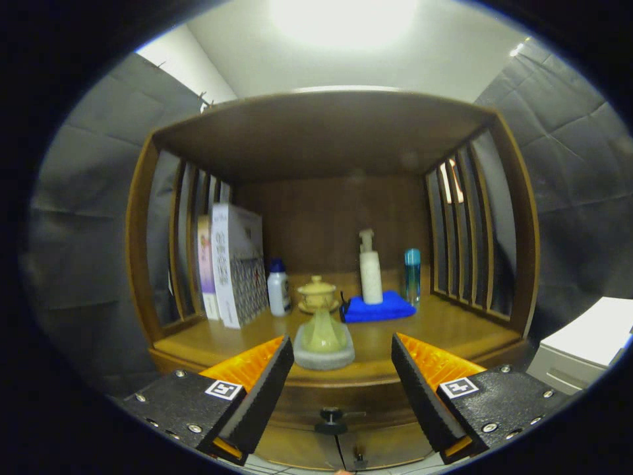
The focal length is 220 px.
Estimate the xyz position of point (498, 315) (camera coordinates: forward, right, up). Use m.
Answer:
(0.219, 0.274, -0.136)

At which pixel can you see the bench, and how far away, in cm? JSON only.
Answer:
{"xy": [440, 330], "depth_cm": 25.9}

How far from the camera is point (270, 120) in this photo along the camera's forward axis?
261 millimetres

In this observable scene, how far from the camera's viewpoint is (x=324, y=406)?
164mm

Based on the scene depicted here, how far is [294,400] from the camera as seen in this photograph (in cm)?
16.9

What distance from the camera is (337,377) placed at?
185mm

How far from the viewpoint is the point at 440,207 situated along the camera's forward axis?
1.480ft

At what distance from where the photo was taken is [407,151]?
14.39 inches

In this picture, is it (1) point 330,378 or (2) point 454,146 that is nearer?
(1) point 330,378

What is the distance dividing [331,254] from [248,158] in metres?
0.318

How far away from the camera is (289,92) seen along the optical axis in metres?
0.205

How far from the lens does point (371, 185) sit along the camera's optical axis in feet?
1.754

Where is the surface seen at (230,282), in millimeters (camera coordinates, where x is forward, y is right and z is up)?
(337, -146, -83)

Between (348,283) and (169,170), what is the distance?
1002mm

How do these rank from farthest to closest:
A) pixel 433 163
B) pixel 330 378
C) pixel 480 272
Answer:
1. pixel 433 163
2. pixel 480 272
3. pixel 330 378

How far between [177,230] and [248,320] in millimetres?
231

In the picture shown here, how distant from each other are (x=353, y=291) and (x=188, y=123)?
527 millimetres

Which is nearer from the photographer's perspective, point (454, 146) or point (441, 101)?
point (441, 101)
